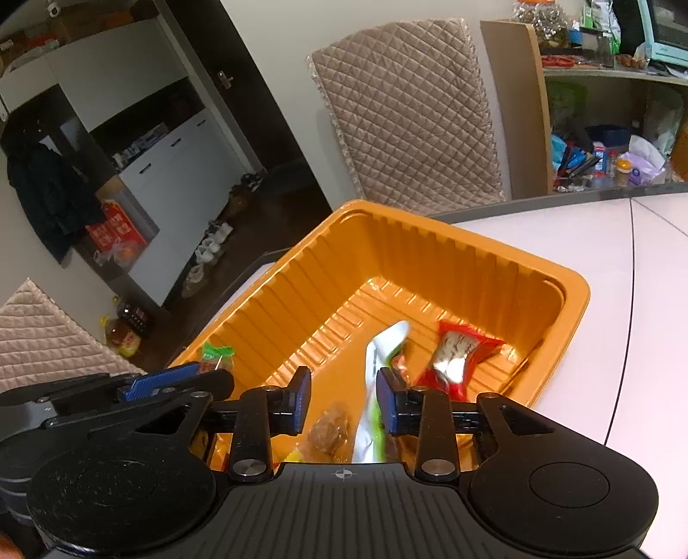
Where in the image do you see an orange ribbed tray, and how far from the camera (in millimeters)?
(430, 241), 222 millimeters

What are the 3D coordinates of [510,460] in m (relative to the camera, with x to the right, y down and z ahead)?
(0.035, 0.034, 0.055)

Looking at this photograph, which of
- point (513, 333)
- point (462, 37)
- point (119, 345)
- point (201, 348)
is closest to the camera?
point (513, 333)

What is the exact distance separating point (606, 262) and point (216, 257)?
217.5cm

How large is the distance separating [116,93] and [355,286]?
2.343 m

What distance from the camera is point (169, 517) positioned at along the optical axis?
3.8cm

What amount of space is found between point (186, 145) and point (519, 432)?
2643mm

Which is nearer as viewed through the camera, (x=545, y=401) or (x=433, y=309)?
(x=545, y=401)

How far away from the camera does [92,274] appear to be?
1623 mm

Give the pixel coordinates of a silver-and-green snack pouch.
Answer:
(370, 395)

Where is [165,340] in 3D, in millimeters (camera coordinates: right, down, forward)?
(-1090, 262, 1729)

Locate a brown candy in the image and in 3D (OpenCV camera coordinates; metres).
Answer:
[329, 430], at (-0.010, 0.090, 0.203)

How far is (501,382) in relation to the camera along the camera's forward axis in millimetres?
191

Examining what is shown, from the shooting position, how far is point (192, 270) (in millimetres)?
1995

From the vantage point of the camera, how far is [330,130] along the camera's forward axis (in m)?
1.036

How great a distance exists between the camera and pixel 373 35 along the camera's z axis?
60.6cm

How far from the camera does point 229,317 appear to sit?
242mm

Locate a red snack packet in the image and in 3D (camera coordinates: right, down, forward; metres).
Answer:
[460, 355], at (0.070, 0.035, 0.184)

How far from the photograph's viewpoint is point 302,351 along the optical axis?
27.5cm

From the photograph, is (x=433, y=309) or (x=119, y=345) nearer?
(x=433, y=309)

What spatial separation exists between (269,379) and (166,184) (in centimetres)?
217.4
